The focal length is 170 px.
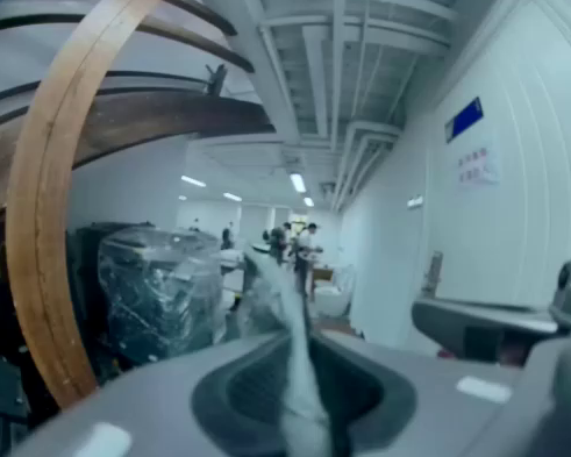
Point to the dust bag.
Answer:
(293,355)

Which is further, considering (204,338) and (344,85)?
(344,85)

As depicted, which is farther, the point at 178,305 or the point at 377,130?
the point at 377,130

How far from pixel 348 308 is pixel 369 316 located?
111.5cm

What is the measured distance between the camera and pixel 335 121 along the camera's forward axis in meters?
1.536

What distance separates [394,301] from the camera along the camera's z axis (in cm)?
113.1

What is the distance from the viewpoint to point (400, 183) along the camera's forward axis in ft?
4.527

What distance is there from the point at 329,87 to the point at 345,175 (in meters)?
1.974

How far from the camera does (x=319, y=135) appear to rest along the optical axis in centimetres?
190.7

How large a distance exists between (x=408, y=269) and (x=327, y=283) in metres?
2.663

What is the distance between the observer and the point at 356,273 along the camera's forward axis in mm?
2753

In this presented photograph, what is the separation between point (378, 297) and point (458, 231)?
46.04 inches

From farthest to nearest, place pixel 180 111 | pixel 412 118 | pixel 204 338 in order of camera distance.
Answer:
pixel 412 118 → pixel 204 338 → pixel 180 111

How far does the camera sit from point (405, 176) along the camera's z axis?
127.9 centimetres

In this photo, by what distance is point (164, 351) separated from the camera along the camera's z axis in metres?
0.694

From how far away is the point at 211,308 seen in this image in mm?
1018

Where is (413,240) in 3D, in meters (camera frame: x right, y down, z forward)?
(0.874, 0.064, 1.032)

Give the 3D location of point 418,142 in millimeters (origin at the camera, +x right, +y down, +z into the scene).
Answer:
(955, -658, 1042)
